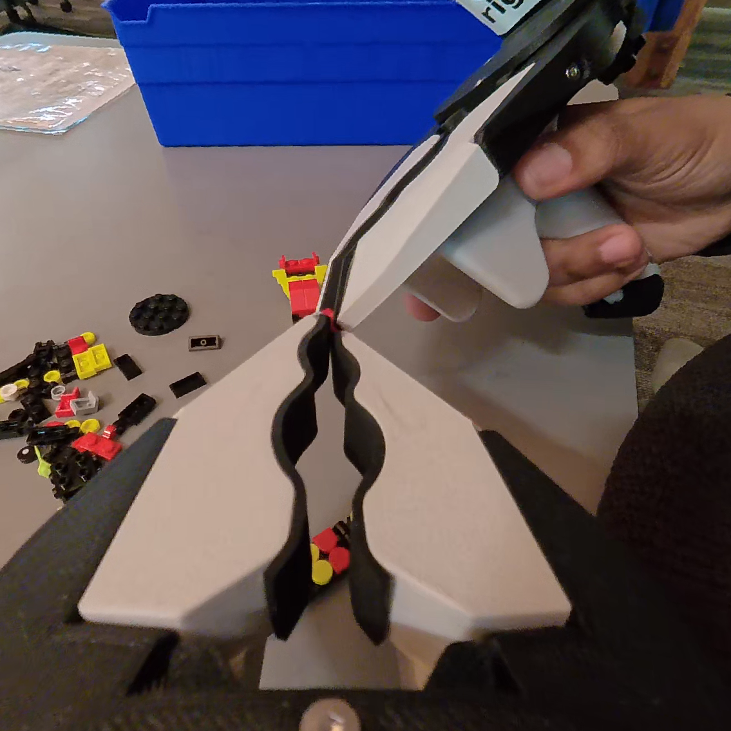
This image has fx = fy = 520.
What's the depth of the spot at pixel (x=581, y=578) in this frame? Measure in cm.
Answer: From the viewpoint of this photo, the spot at pixel (x=581, y=578) is 7.0 centimetres away.
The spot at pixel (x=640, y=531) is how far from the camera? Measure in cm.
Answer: The spot at pixel (x=640, y=531) lies at roughly 17.4 centimetres from the camera.
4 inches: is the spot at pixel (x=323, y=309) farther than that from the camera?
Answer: yes
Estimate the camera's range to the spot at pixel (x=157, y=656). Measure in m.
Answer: The spot at pixel (x=157, y=656) sits 0.058 metres from the camera.
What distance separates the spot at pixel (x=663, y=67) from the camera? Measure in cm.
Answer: The spot at pixel (x=663, y=67) appears at a camera distance of 231.6 centimetres.
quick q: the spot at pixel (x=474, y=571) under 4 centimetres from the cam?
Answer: no
